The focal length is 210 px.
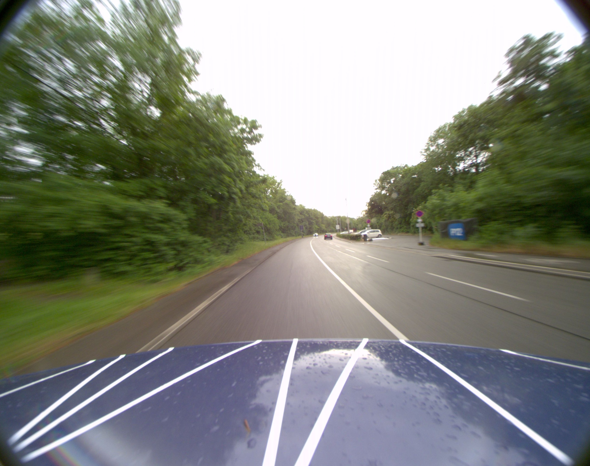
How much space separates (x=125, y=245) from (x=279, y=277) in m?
5.44

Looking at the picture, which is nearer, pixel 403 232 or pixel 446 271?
pixel 446 271

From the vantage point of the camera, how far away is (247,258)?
1369 cm

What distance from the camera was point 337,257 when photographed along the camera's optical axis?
14520mm

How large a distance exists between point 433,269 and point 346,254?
22.7 feet

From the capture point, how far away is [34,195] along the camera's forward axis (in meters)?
5.96

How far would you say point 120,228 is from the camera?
7.09 m

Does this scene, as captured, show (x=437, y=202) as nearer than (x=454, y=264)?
No

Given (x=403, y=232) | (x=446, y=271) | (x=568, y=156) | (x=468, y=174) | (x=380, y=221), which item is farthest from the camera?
(x=380, y=221)

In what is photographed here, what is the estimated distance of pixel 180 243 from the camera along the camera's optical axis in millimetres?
8164

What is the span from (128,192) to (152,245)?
2.21 meters

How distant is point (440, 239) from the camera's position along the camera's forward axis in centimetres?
1666

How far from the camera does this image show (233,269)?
9.97m

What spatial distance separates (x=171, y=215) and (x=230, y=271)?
11.0 ft

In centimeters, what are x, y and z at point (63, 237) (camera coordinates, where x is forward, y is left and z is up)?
(675, 759, -8)

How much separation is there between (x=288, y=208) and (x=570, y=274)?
4143 cm

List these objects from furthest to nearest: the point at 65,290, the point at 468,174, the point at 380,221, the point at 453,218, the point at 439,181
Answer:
the point at 380,221 → the point at 439,181 → the point at 468,174 → the point at 453,218 → the point at 65,290

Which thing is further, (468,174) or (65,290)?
(468,174)

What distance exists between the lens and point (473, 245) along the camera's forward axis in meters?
12.6

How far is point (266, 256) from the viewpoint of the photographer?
14980 millimetres

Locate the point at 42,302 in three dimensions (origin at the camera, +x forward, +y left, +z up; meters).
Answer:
(5.09, 6.23, -1.65)

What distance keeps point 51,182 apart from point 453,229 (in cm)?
2189

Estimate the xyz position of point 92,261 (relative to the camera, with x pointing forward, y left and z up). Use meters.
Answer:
(6.62, 6.49, -0.84)
